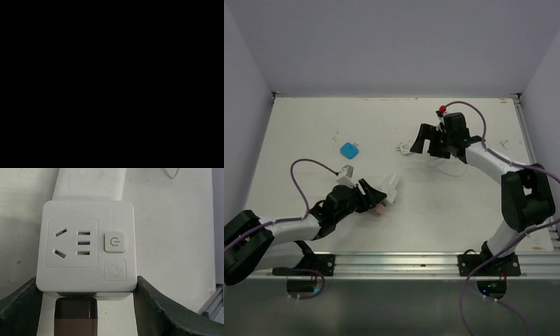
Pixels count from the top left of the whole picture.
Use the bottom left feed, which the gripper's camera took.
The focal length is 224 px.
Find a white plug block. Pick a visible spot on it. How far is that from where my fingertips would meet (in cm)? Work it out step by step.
Where the fingertips would meet: at (89, 280), depth ≈ 14.8 cm
White plug block: at (91, 173), depth ≈ 17.3 cm
Forward = object depth − fingertip depth = 17.3 − 14.8 = 2.5 cm
Right of the fingertips ≈ 0.0 cm
Down from the fingertips ≈ -7.8 cm
Straight-line distance = √(forward² + right² + down²) = √(2.5² + 0.0² + (-7.8)²) = 8.2 cm
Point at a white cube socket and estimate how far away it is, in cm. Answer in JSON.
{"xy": [86, 245], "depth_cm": 13.4}
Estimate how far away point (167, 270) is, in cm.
37.8
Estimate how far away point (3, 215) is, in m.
0.158
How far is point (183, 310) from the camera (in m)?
0.089
